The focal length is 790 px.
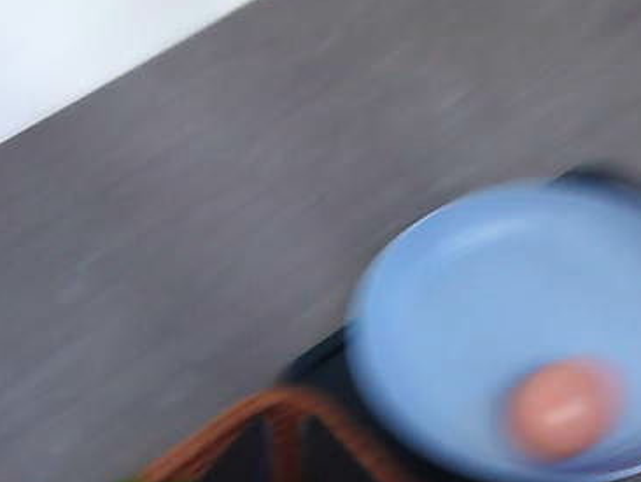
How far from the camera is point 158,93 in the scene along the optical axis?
75.2 cm

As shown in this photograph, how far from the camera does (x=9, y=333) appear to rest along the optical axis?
1.889 ft

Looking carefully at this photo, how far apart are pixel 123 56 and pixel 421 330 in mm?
444

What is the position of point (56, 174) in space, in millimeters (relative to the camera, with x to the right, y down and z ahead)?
(-233, -59, 698)

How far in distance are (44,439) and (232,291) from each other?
0.155m

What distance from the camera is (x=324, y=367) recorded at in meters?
0.496

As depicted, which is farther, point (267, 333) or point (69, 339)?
point (69, 339)

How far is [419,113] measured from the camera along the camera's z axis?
0.652 metres

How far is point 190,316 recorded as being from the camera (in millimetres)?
552

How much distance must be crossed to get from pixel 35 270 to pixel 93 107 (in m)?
0.206

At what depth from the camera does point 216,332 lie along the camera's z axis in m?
0.536

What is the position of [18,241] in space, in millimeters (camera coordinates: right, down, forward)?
(-248, 0, 647)

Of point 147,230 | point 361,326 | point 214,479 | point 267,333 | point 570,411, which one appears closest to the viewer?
point 214,479

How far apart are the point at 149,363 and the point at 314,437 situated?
42.9cm

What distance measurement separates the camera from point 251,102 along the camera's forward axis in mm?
711

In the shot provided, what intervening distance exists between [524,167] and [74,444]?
36.4cm

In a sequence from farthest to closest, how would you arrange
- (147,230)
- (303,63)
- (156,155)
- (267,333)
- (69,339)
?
(303,63) > (156,155) > (147,230) > (69,339) > (267,333)

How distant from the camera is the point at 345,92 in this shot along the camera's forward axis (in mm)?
692

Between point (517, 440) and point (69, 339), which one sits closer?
point (517, 440)

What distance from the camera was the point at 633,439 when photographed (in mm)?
413

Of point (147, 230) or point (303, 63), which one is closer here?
point (147, 230)

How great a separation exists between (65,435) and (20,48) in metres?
0.376

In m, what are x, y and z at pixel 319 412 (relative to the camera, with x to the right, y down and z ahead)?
(0.000, 0.088, 0.406)
